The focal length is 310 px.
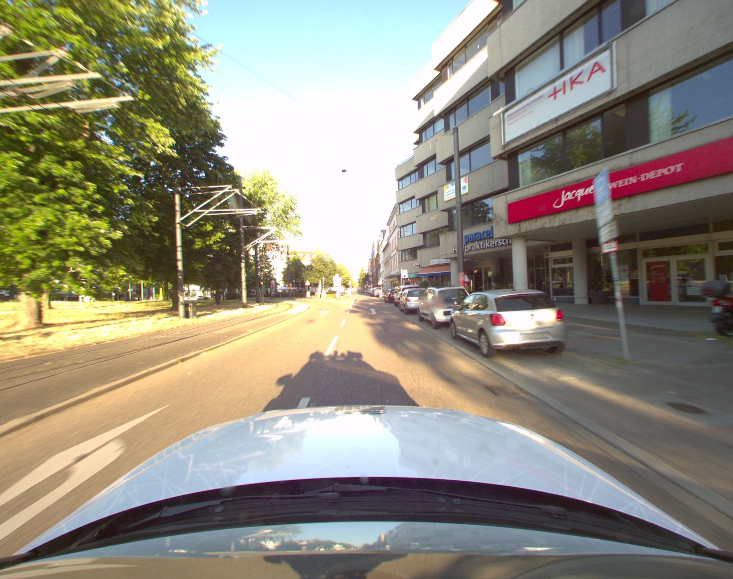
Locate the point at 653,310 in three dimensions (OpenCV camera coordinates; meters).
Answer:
(11.20, 0.82, 12.70)

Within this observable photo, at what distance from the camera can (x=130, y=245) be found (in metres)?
15.4

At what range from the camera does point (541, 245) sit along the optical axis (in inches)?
763

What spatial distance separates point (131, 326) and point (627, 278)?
23.2 meters

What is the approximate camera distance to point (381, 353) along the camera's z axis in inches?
302

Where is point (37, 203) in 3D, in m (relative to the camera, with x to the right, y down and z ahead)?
(-10.49, -2.71, 9.61)

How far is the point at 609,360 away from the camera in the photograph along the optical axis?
6094 millimetres

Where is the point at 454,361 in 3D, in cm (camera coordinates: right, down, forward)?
(184, 149, 669)

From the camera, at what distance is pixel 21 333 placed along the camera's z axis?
10.3m

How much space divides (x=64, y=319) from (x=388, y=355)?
19.0m

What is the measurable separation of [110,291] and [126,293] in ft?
1.94

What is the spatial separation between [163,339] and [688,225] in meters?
21.5

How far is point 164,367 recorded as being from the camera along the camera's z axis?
6.36m

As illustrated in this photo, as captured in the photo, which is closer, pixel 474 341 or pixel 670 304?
pixel 474 341

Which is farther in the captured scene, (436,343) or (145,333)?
(145,333)

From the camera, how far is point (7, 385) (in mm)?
5283

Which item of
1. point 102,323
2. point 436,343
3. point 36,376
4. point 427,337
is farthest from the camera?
point 102,323

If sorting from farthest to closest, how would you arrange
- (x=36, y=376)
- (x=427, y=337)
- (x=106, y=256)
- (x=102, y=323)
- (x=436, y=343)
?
(x=102, y=323)
(x=106, y=256)
(x=427, y=337)
(x=436, y=343)
(x=36, y=376)

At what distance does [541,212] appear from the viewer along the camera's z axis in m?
13.1

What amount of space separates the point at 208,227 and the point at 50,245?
385 inches

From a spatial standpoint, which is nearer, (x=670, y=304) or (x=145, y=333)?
(x=145, y=333)

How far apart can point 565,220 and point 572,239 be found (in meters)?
5.51

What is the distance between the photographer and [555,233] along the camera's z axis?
577 inches
